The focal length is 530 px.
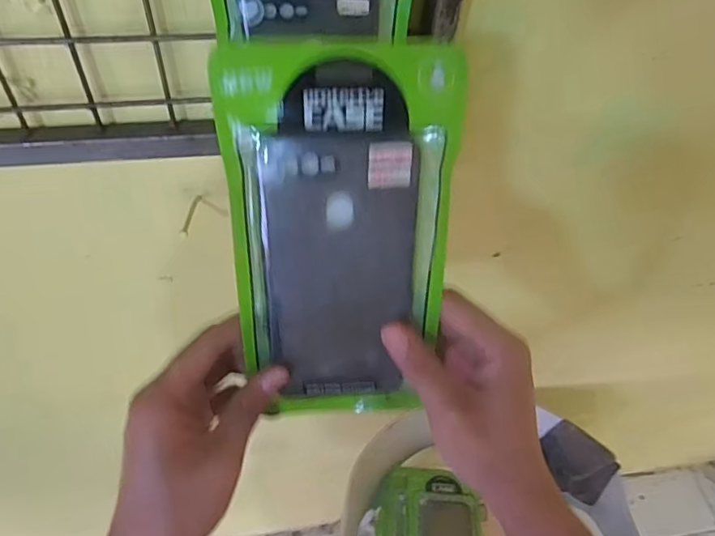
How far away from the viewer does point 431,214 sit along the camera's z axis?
0.27 metres

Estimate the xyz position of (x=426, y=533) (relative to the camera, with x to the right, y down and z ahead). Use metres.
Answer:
(0.103, 0.398, 0.800)

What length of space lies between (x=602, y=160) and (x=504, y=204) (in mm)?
99

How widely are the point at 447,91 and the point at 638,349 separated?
1704mm

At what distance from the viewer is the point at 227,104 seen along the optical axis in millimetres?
232

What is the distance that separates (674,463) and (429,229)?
1.80 meters

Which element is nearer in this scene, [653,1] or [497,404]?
[497,404]

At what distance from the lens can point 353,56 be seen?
232 millimetres

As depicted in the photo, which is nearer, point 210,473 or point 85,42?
point 210,473

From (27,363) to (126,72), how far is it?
1.26m

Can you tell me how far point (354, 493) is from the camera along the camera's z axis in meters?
0.81

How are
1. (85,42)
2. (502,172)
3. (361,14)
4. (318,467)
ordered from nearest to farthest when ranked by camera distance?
1. (361,14)
2. (85,42)
3. (502,172)
4. (318,467)

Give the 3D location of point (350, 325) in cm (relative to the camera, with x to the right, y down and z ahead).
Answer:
(-0.4, 3.1, 29.3)

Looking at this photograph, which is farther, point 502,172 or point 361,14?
point 502,172

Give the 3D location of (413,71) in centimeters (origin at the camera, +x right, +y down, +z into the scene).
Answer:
(2.5, -8.8, 23.8)

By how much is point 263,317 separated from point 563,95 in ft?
1.11

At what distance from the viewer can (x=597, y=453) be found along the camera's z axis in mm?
855

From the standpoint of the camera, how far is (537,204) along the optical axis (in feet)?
1.82

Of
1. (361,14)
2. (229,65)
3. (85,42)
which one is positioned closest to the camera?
(229,65)

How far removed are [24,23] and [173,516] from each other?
0.31 metres

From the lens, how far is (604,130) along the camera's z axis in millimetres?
487

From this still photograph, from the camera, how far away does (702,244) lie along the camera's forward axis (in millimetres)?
1474

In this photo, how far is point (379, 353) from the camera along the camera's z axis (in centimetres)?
30.3
